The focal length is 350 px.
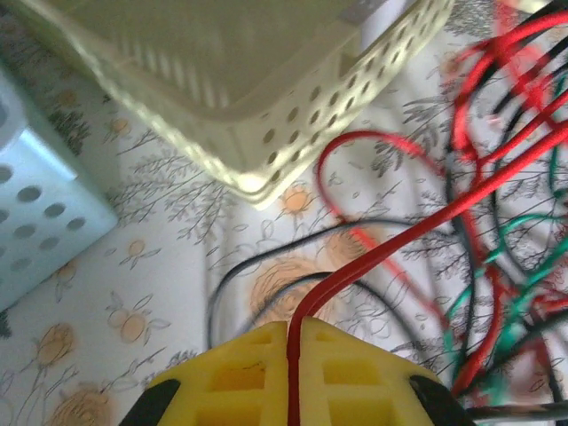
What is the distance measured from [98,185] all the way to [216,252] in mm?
90

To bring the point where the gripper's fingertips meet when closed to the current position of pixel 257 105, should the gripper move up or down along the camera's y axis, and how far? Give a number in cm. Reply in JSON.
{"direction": "up", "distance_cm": 7.0}

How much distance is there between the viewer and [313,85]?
5.64 inches

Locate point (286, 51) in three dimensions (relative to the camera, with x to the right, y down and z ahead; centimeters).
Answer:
(-0.1, -11.2, 23.9)

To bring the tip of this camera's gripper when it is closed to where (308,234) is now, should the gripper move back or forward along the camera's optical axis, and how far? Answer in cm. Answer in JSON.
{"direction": "forward", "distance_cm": 8.5}

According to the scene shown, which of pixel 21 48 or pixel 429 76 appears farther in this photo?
pixel 21 48

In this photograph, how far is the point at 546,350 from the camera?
0.143 metres

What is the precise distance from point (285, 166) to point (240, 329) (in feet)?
0.266

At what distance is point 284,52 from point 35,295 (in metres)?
0.210

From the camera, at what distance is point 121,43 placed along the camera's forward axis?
0.869 ft

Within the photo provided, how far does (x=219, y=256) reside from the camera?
0.178 meters

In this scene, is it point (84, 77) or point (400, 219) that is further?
point (84, 77)

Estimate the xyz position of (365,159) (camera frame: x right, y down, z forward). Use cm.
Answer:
(4.4, -3.1, 19.6)

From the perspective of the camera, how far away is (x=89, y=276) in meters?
0.180

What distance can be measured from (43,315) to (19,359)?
2.1cm

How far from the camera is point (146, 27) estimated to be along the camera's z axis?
0.888 ft

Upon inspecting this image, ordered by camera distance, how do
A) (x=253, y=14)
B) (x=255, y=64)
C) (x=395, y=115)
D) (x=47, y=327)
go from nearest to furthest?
(x=47, y=327)
(x=395, y=115)
(x=255, y=64)
(x=253, y=14)

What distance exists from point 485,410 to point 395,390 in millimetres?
102

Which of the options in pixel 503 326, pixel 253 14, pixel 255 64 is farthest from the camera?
pixel 253 14

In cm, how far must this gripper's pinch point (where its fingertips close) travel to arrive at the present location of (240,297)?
7.7

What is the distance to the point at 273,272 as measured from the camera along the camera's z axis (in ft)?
0.562

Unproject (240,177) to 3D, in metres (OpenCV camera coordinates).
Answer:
(-0.021, -0.016, 0.161)

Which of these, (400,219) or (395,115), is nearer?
(400,219)

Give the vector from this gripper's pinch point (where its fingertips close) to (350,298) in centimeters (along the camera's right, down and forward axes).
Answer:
(2.8, 0.5, 6.8)

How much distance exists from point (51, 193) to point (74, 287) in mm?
59

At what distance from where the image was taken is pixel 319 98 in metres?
0.154

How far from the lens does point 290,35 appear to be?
0.247 meters
